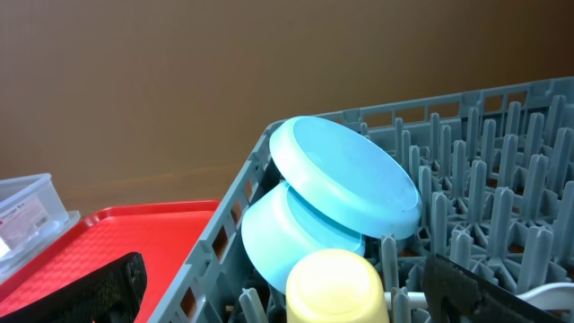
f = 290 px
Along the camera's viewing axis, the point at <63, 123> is 67.7 cm out.
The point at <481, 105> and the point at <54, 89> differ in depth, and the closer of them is the point at <481, 105>.
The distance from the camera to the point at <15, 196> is 47.3 cm.
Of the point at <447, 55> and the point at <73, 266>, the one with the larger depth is the point at <447, 55>.
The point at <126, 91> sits 62.6 cm from the camera.
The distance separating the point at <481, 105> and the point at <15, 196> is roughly 77.2 cm.
